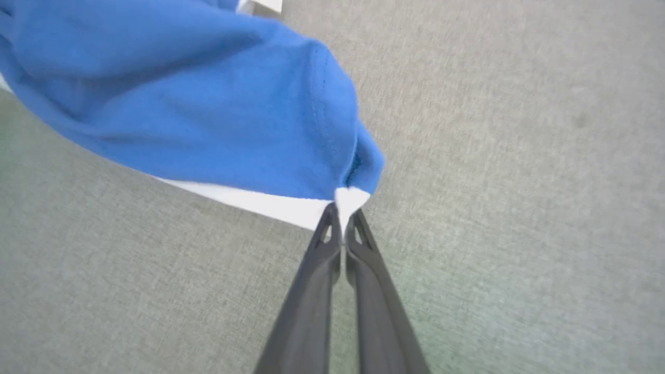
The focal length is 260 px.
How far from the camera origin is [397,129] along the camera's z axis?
147mm

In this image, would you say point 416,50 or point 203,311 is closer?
point 203,311

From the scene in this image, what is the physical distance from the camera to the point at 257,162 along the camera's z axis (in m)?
0.130

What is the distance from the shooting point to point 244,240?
0.439ft

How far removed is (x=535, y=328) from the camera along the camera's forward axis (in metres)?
0.109

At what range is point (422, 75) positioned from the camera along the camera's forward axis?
16.0 centimetres

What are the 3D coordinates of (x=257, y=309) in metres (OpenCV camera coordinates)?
(-0.036, 0.060, 0.123)

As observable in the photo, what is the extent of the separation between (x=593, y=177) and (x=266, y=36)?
0.179m

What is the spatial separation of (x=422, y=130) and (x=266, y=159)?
8.7 centimetres

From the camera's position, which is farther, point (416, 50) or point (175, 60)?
point (416, 50)

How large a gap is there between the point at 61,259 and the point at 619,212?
30.4 centimetres

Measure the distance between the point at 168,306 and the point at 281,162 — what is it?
0.308 feet

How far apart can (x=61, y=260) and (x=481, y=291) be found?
0.229 meters

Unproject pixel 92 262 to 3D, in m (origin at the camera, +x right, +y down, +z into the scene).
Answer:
(-0.136, 0.043, 0.141)

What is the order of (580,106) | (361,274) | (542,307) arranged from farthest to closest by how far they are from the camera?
1. (580,106)
2. (542,307)
3. (361,274)

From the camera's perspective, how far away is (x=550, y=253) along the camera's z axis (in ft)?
0.386

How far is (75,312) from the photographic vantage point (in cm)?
13.5

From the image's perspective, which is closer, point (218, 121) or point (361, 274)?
point (361, 274)

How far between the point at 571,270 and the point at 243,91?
0.175m

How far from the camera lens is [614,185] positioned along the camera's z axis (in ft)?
0.412

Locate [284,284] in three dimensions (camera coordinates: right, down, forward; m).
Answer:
(-0.023, 0.048, 0.125)

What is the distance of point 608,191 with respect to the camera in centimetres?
12.5

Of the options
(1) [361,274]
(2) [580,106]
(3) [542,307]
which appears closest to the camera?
(1) [361,274]
